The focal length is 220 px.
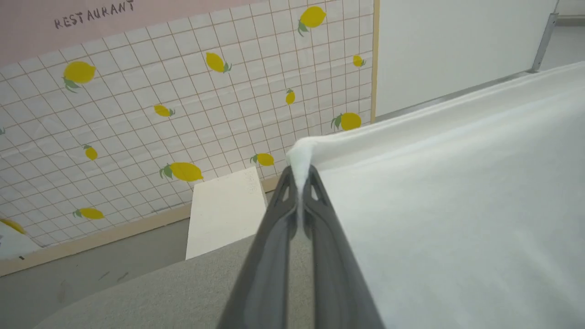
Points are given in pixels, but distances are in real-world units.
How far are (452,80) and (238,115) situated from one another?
1.078 meters

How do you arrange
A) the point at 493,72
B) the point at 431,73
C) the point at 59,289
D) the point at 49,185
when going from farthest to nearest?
the point at 493,72 > the point at 431,73 > the point at 59,289 > the point at 49,185

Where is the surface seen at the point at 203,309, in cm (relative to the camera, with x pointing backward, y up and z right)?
(-24.6, -17.1, -9.8)

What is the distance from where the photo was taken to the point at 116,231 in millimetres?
804

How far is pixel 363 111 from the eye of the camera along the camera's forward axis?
0.821 m

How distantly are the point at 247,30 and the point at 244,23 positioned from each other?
0.017 meters

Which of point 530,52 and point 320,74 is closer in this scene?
point 320,74

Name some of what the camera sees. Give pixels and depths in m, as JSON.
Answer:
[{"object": "tiled wall panel", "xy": [183, 114], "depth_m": 0.646}]

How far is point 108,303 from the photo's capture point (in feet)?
0.910

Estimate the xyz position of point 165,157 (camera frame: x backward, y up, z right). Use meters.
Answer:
(-0.701, -0.003, -0.396)

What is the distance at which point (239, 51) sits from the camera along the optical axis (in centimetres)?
59.8

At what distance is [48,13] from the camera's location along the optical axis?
441 mm

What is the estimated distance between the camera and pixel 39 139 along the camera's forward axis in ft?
1.857

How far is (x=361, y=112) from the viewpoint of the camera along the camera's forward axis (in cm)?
81.8

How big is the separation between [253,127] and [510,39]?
137.3 centimetres

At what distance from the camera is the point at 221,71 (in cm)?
61.4

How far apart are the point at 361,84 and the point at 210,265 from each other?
695 millimetres

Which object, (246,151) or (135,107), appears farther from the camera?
(246,151)
